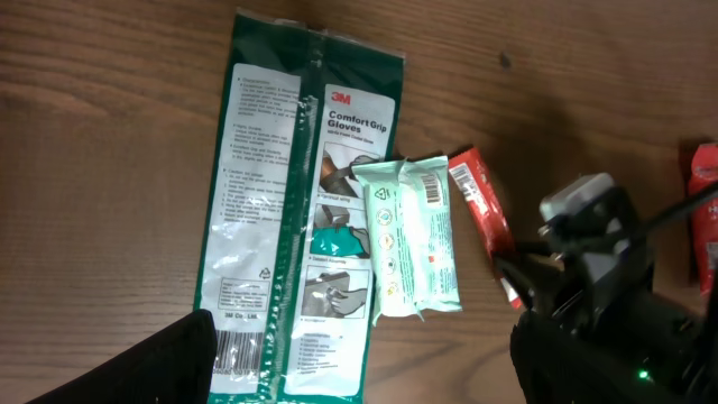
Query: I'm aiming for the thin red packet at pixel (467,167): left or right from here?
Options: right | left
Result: right
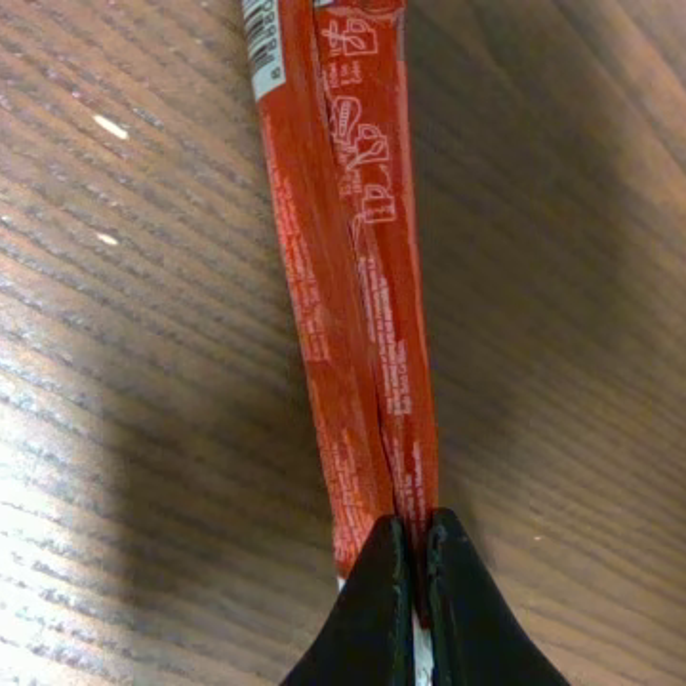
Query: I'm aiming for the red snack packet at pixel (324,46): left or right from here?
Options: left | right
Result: left
